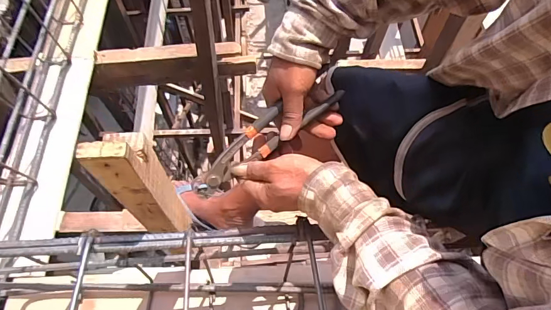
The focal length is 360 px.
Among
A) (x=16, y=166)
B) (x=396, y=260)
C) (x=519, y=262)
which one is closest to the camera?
(x=519, y=262)

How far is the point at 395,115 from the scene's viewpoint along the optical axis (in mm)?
462

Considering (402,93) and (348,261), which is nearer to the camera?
(348,261)

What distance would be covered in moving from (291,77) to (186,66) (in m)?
0.792

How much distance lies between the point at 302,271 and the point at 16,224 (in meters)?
0.640

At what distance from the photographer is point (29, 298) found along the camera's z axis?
0.746 meters

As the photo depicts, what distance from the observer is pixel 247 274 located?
2.532 ft

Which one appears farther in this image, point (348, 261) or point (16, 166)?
point (16, 166)

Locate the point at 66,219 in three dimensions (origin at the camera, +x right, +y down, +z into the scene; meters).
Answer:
(-0.490, 0.153, 0.844)

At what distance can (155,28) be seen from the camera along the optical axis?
8.250 ft

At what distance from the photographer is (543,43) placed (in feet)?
0.881

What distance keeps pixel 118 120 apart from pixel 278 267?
5.232ft

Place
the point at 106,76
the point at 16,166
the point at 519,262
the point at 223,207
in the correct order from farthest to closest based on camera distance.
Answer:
the point at 106,76 → the point at 16,166 → the point at 223,207 → the point at 519,262

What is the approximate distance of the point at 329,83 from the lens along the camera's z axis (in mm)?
499

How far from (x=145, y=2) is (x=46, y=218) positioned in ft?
6.216

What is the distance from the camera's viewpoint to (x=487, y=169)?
41.0 centimetres

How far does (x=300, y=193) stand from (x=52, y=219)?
105.8 cm

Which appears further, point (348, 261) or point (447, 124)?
point (447, 124)

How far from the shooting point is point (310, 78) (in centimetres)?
41.3

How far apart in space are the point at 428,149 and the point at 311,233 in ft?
0.613

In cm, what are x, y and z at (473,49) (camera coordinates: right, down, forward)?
(18.3, -9.7, 33.3)

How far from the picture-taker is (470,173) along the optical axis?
1.390ft

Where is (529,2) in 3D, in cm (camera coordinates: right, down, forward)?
(20.0, -12.0, 28.4)
